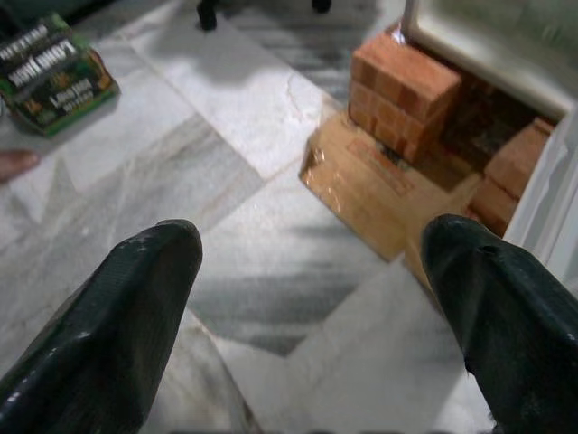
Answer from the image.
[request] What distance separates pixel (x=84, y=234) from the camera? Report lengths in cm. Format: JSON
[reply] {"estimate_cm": 84.5}
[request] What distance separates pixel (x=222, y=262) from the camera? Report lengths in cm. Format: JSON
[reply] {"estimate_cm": 77.4}
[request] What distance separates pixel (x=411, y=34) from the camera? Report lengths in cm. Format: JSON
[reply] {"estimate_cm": 70.2}
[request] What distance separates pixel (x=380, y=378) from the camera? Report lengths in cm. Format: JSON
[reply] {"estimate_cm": 64.5}
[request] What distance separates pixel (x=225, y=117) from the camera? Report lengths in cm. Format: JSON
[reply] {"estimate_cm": 95.4}
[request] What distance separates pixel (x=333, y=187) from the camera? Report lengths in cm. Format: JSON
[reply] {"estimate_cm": 82.4}
